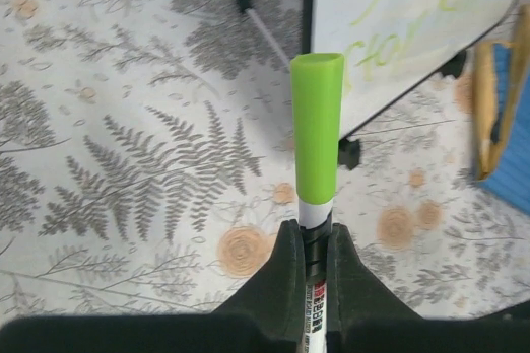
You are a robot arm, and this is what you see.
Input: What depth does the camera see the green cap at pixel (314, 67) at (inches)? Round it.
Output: Its depth is about 4 in.
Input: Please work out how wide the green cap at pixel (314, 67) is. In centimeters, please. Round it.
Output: The green cap at pixel (314, 67): about 1 cm.
